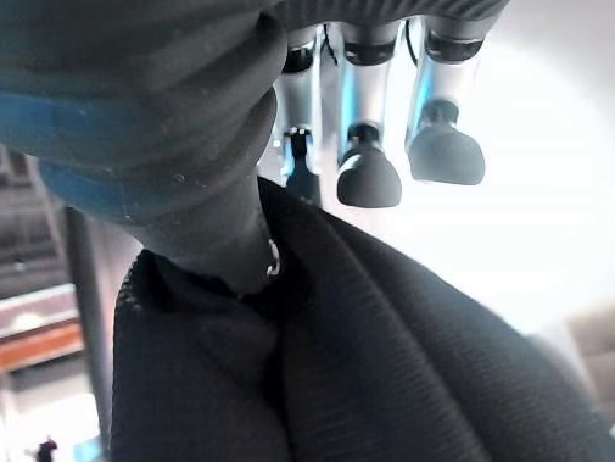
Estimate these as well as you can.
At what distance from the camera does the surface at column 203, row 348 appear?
6.5 cm
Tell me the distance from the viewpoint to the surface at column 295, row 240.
8.0 cm
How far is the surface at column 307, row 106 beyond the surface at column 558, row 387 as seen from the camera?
8.5 cm
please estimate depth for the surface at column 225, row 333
6.6 cm
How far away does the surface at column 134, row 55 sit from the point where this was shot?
4.6 cm
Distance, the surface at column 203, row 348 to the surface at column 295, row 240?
2.8 cm
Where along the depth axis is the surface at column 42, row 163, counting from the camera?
6.2 cm
